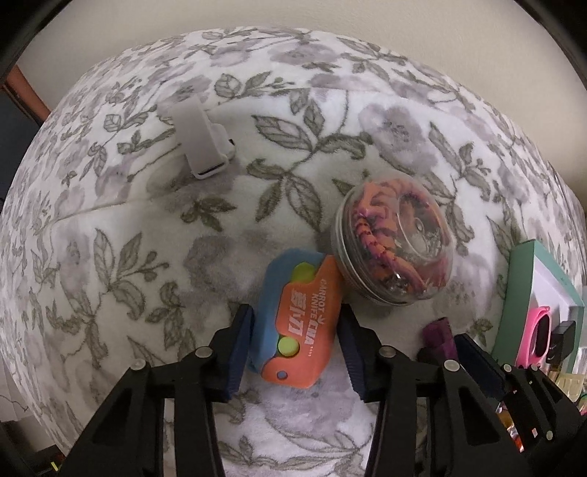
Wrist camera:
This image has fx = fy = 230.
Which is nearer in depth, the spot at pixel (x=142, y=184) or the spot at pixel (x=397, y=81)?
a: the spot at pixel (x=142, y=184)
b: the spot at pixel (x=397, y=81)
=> a
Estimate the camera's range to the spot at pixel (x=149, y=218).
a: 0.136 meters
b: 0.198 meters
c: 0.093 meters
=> a
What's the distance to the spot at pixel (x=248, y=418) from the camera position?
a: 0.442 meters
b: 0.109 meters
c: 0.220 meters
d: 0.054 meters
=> b
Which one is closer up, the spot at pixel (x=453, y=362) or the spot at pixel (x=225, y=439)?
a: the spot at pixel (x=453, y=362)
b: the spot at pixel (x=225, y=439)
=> a
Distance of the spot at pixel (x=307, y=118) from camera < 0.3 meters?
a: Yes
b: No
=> a
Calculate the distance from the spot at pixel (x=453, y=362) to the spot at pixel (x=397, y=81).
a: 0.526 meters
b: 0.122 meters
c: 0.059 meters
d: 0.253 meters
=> d
